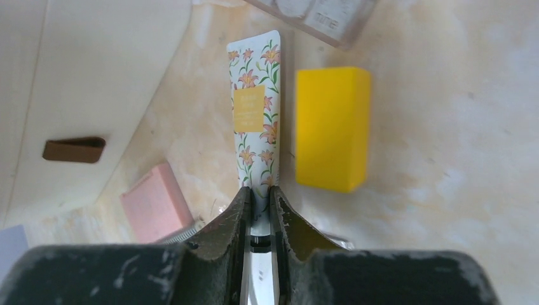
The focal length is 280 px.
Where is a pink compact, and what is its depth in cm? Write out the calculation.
Position in the image: (156, 203)
Endpoints: (142, 177), (168, 236)
Size in the image = sqrt((168 - 142)^2 + (236 - 177)^2) = 64 px
Real size: about 5.2 cm
Depth = focal length * real size / size in the image = 280 * 5.2 / 64 = 22.8 cm
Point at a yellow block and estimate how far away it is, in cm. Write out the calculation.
Position in the image: (332, 127)
Endpoints: (332, 190), (334, 68)
Size in the image = sqrt((334 - 332)^2 + (190 - 68)^2) = 122 px
Real size: about 4.9 cm
Depth = focal length * real size / size in the image = 280 * 4.9 / 122 = 11.2 cm
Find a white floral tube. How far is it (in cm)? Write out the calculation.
Position in the image: (257, 108)
Endpoints: (234, 133), (278, 133)
Size in the image = 278 - 234 = 44 px
Real size: about 2.4 cm
Depth = focal length * real size / size in the image = 280 * 2.4 / 44 = 15.3 cm
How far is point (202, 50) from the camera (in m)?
0.18
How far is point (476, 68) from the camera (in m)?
0.10
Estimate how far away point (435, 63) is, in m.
0.11
